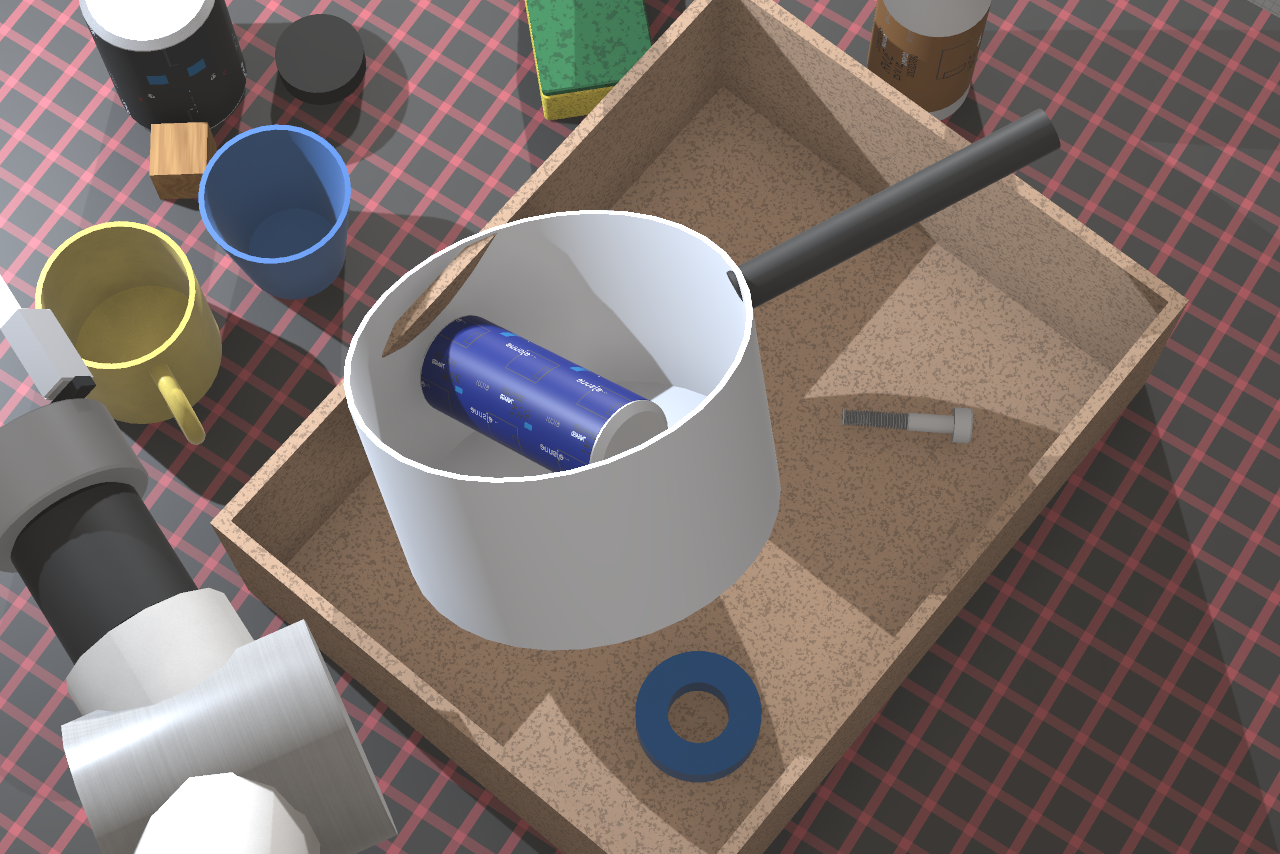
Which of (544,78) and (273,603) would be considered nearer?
(273,603)

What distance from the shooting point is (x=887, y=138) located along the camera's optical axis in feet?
4.35

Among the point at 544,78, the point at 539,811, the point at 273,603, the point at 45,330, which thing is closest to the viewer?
the point at 45,330

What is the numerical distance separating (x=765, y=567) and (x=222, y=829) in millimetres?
448

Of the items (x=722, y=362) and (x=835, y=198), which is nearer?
(x=722, y=362)

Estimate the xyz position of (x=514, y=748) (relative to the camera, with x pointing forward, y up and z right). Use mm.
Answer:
(1294, -168, -65)

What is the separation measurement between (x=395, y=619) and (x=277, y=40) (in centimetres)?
35.6

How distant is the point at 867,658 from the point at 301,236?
0.39 meters

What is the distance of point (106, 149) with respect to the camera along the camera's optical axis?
4.641ft

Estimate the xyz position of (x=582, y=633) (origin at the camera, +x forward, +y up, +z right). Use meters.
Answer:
(1.186, -0.099, -0.027)

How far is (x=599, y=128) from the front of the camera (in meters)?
1.29

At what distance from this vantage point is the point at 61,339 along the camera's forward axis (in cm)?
106.1

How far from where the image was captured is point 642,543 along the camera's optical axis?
115.5cm

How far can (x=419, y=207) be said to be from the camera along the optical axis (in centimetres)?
140.1

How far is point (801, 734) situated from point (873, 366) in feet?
0.69

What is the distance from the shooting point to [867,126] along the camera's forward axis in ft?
4.37

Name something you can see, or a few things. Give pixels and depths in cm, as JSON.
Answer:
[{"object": "bolt", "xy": [917, 422], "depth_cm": 133.8}, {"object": "cup", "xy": [279, 208], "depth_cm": 139.4}]

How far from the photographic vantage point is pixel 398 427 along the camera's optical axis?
1264 mm
